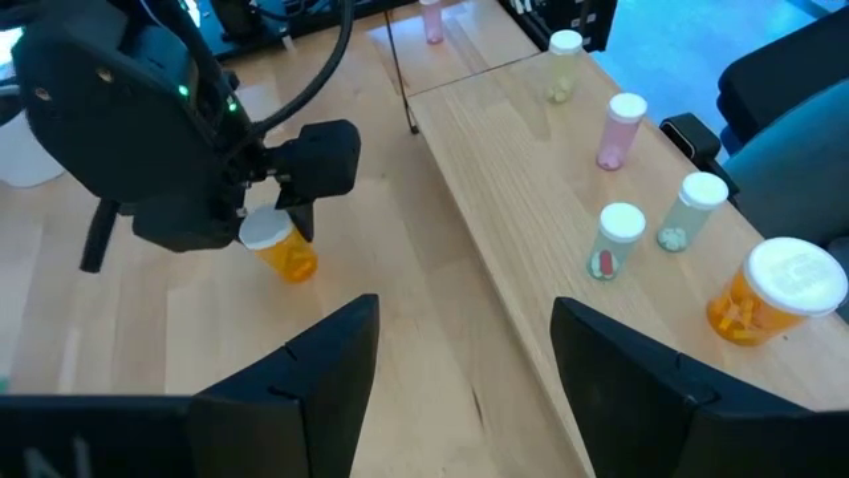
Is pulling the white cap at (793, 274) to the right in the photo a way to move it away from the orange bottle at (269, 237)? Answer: yes
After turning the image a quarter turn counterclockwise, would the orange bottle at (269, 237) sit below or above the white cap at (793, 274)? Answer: below
